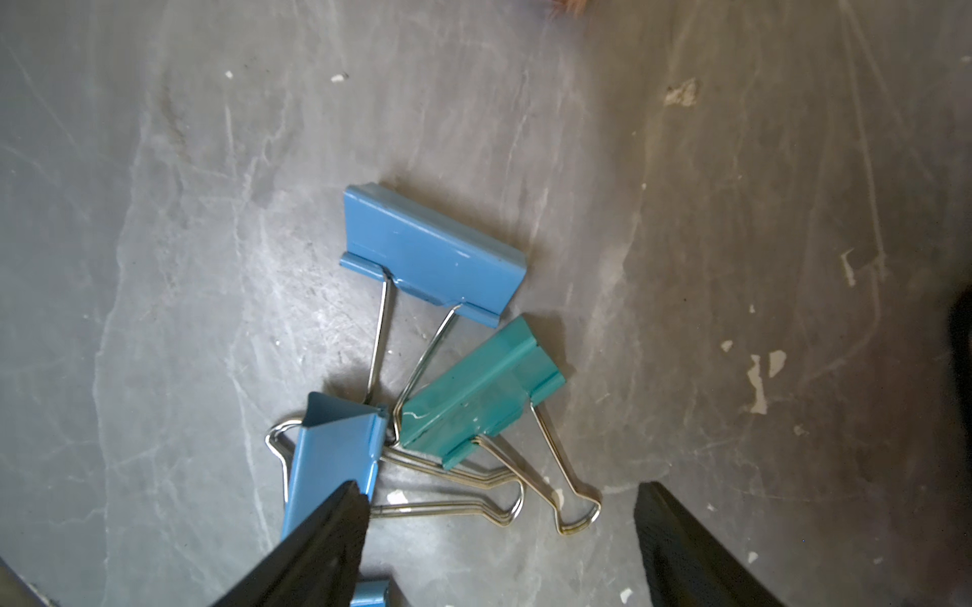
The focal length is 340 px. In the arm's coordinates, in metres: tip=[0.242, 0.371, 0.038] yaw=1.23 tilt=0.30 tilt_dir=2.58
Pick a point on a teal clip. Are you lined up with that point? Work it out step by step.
Teal clip: pixel (477, 403)
Spot straight below the gripper: (492, 442)
Offset right in the picture ≈ -0.006 m
Offset up in the picture ≈ 0.018 m
Picture right, in the arm's axes = (cos(yaw), sin(yaw)) = (cos(1.23), sin(1.23)) = (0.334, 0.942)
Picture up, in the arm's axes = (-sin(yaw), cos(yaw)) = (-0.942, 0.334)
Move = offset right * picture right + offset up * picture up = -0.006 * (0.334, 0.942) + 0.018 * (-0.942, 0.334) = (-0.019, 0.000) m
Goal = tip + move = (0.242, 0.371) + (-0.019, 0.000) = (0.223, 0.371) m
Length of the move = sqrt((-0.019)^2 + 0.000^2) = 0.019 m
Lined up (within 0.02 m)? 0.019 < 0.02, so yes
